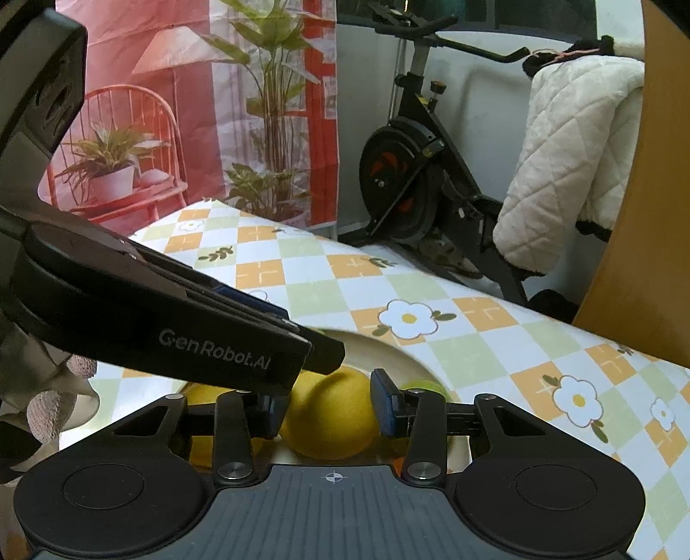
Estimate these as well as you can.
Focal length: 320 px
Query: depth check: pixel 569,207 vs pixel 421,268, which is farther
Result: The more distant is pixel 421,268.
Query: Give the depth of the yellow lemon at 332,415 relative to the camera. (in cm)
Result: Roughly 15.8 centimetres from the viewpoint.
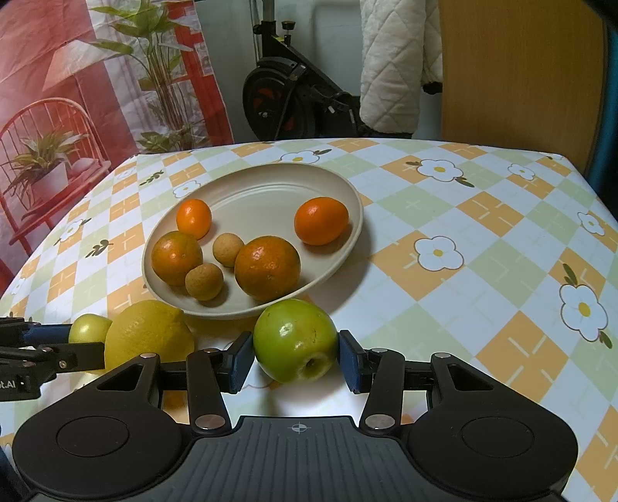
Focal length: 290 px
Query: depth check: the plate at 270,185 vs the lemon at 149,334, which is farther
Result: The more distant is the plate.
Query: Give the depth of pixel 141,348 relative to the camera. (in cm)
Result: Roughly 14.5 centimetres from the viewpoint.
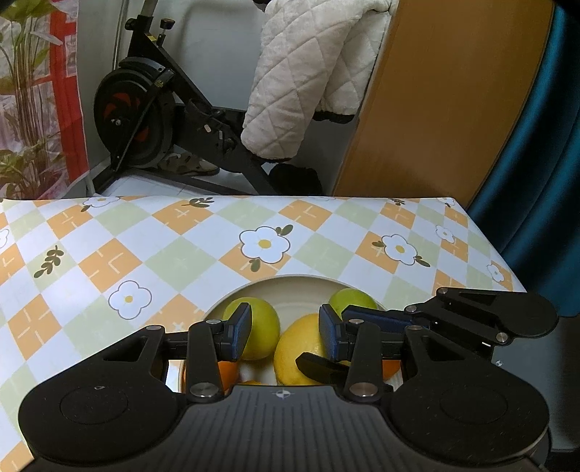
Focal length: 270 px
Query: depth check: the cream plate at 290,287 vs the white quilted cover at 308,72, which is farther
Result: The more distant is the white quilted cover.
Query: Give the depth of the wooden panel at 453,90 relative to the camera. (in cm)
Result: Roughly 37.6 centimetres from the viewpoint.
